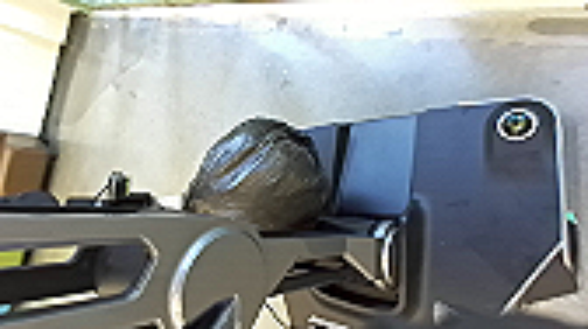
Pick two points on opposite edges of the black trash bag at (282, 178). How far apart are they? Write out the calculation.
Physical span ≈ 21.9 cm
Endpoints: (205, 158), (327, 190)
Span in pixels = √((327 - 205)² + (190 - 158)²) = 126 px
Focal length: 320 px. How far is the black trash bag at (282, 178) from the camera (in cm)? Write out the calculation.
Depth = focal length · physical span / span in pixels = 320 · 21.9 / 126 = 55.6 cm
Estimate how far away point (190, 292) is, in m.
0.254
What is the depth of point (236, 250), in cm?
28.6
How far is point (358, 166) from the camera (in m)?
0.729
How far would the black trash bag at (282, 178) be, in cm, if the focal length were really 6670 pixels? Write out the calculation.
Depth = focal length · physical span / span in pixels = 6670 · 21.9 / 126 = 1159.3 cm
